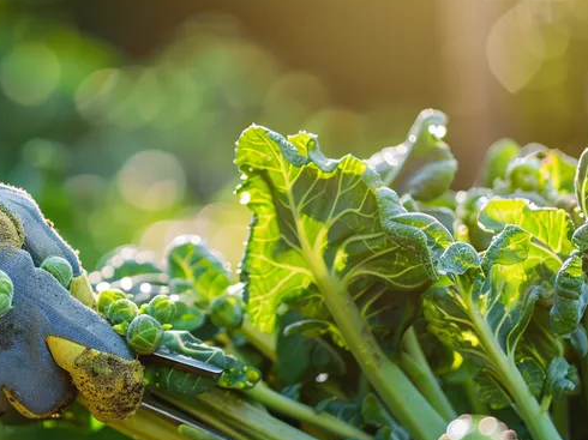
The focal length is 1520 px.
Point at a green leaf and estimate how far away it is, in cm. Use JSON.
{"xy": [328, 236], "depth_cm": 60.2}
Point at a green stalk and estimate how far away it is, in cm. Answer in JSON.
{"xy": [263, 427], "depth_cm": 62.1}
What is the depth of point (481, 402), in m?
0.623
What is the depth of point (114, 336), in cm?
59.6
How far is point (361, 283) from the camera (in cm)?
61.5
